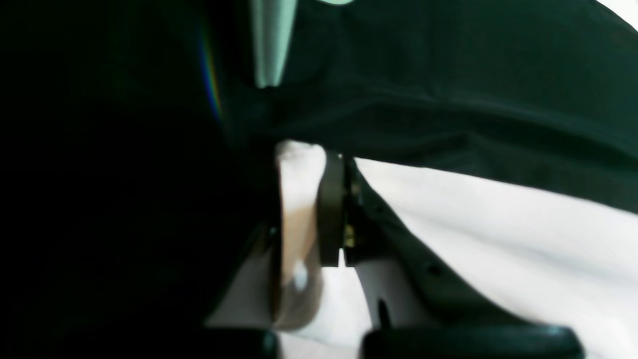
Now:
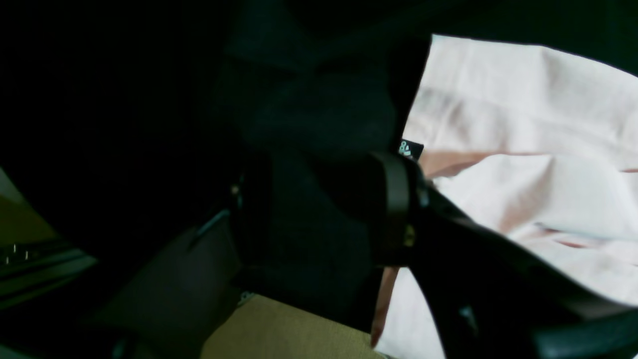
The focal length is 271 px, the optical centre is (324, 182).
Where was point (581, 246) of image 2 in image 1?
out of view
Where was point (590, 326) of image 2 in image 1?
on the gripper
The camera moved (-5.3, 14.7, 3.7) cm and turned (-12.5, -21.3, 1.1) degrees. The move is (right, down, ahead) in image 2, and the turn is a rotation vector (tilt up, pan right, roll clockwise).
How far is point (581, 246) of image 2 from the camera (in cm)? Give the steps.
In image 1: out of view, so can't triangulate
Estimated depth ≈ 17.5 cm
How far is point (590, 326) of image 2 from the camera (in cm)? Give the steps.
In image 1: it moves with the camera, so can't triangulate
Estimated depth ≈ 4.1 cm
